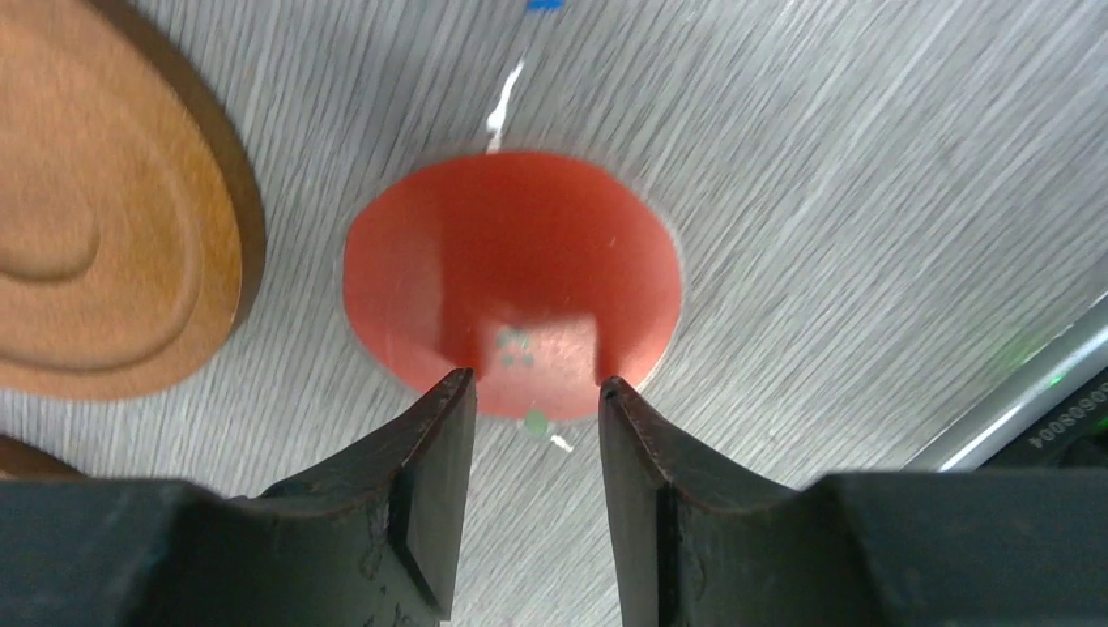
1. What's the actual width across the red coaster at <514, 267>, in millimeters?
The red coaster at <514, 267>: about 84 mm.
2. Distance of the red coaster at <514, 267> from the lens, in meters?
I'd say 0.138 m.
